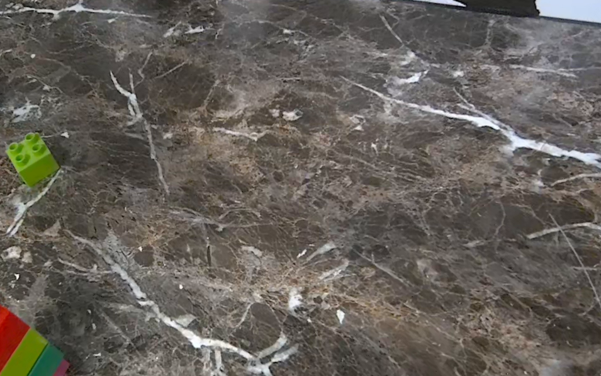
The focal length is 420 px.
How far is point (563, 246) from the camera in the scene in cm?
32.2

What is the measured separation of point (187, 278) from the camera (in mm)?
290

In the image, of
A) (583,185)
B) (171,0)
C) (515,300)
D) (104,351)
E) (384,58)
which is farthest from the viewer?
(171,0)

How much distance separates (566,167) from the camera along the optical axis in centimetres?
36.3

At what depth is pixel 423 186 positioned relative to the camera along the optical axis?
348 millimetres

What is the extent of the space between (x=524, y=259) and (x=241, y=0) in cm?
36.3

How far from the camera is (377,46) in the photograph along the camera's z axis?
0.444 meters

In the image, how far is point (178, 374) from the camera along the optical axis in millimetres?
250

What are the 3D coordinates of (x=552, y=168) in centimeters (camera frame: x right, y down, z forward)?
(17.5, -0.9, 36.1)

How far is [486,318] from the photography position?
28.8cm

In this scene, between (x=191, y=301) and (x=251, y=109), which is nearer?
(x=191, y=301)

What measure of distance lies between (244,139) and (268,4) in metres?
0.183

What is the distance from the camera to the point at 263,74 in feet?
1.384

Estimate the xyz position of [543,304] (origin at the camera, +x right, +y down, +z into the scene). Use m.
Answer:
(0.145, 0.070, 0.296)

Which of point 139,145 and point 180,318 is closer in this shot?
point 180,318

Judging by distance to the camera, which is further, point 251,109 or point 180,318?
point 251,109

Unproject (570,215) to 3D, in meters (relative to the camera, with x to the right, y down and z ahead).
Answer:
(0.176, 0.022, 0.337)

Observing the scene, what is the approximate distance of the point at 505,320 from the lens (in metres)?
0.288

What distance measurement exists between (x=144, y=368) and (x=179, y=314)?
4.1 centimetres

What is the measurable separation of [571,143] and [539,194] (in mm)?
55

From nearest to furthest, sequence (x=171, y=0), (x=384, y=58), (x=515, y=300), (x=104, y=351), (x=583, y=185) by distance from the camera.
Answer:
(x=104, y=351), (x=515, y=300), (x=583, y=185), (x=384, y=58), (x=171, y=0)

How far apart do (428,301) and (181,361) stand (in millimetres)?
164
